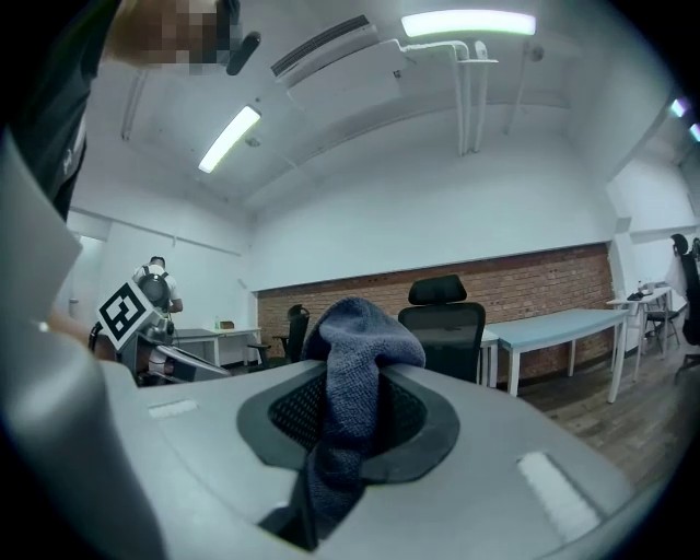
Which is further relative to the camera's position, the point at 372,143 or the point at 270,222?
the point at 270,222

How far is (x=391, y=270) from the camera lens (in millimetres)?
1807

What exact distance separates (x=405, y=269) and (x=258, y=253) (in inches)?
104.80

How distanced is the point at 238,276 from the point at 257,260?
1.487ft

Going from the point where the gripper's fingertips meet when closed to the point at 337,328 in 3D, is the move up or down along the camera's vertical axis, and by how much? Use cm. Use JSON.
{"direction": "up", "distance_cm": 2.2}

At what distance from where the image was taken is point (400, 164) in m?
1.881

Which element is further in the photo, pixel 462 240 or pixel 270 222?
pixel 270 222

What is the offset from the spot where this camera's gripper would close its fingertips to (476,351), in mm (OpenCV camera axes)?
(640, 322, 596)

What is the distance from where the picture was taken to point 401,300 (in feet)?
5.983

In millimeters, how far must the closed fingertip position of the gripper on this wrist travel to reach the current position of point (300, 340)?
1715

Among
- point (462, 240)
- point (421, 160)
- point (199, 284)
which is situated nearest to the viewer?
point (462, 240)

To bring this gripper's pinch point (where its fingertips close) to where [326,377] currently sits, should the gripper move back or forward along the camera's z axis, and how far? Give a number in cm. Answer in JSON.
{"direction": "back", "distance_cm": 2.2}

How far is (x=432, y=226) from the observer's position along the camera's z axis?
5.421 feet

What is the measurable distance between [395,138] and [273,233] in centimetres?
247.7

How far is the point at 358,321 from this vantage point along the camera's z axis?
0.103 meters

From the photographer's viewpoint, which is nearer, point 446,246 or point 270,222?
point 446,246

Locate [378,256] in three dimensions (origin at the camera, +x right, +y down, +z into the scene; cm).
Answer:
(28.9, -26.3, 188.2)

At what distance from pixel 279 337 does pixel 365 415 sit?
218.2 centimetres

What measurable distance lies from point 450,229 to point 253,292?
10.823ft

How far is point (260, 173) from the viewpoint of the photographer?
2259 mm

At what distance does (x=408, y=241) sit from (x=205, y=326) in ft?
10.344

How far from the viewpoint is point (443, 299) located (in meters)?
0.913

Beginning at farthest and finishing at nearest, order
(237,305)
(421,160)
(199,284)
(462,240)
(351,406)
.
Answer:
(237,305) → (199,284) → (421,160) → (462,240) → (351,406)

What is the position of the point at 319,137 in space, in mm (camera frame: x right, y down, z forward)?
(-456, -1910, 1799)

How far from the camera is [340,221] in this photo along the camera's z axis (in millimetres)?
2169

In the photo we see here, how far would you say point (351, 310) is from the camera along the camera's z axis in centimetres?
10.7

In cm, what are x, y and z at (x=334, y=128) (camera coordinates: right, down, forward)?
(-25.6, -195.4, 169.7)
